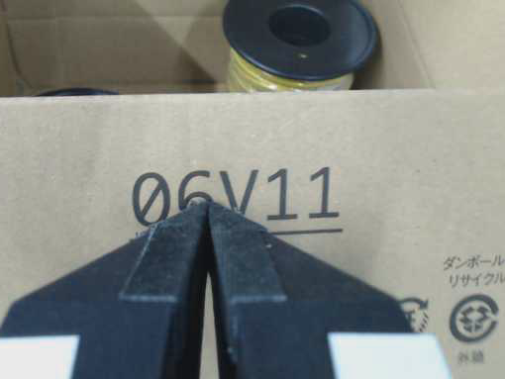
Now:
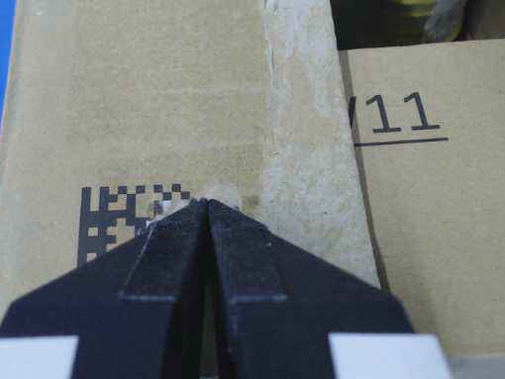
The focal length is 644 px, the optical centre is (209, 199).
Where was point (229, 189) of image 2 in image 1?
hidden
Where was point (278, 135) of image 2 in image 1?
hidden
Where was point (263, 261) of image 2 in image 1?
on the gripper
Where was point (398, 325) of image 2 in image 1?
on the gripper
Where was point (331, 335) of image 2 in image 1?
on the gripper
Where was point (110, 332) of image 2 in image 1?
on the gripper
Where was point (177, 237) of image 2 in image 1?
on the gripper
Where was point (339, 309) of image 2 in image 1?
on the gripper
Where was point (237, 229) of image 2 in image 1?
on the gripper
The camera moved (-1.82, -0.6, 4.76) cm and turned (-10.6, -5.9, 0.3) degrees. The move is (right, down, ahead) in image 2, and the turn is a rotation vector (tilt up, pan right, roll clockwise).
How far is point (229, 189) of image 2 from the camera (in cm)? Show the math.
In image 1: hidden, so can't triangulate
Depth by eye ~ 17.4 cm
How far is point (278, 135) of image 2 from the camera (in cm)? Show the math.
In image 1: hidden, so can't triangulate
Depth by eye ~ 18.1 cm
